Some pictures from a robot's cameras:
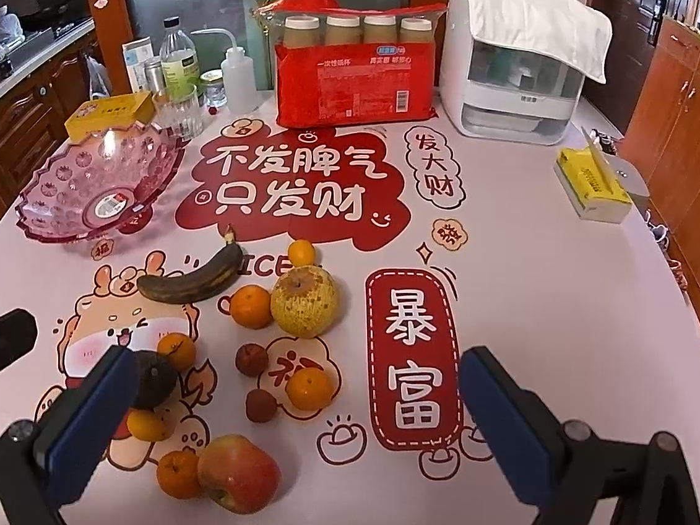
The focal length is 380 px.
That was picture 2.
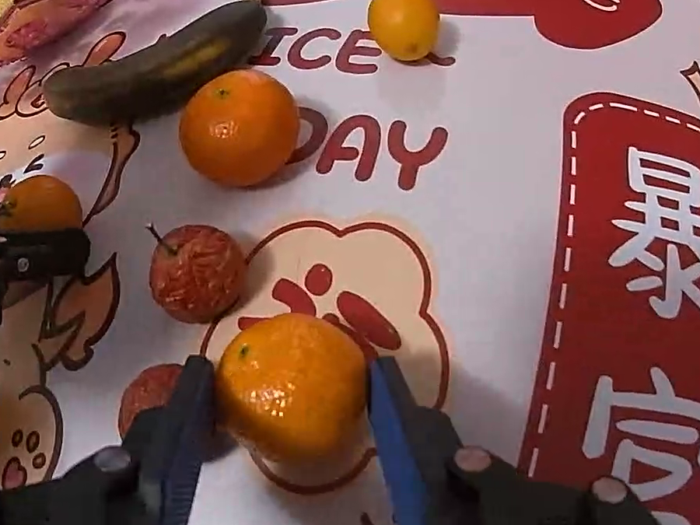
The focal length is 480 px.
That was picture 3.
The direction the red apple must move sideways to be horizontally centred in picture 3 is right.
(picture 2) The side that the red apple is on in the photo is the left.
